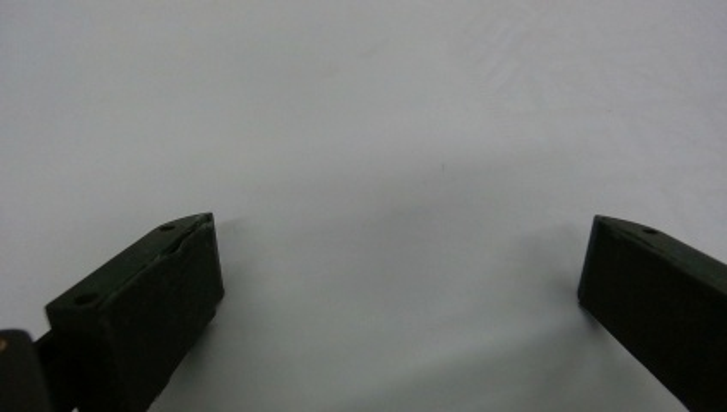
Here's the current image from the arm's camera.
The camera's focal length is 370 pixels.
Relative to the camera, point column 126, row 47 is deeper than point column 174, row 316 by 8 centimetres.
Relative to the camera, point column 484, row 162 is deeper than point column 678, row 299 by 6 centimetres.
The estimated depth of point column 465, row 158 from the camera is 12 centimetres.
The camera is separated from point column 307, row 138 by 13 centimetres.
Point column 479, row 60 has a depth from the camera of 14 centimetres.
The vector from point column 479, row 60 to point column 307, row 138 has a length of 7 centimetres.
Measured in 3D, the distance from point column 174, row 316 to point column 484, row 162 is 10 centimetres.
